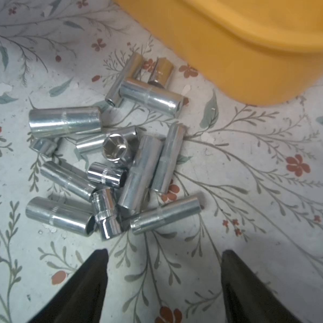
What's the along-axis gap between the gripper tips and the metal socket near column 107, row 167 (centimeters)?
Something like 5.2 cm.
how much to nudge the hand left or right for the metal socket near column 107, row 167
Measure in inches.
Close to 1.6 in left.
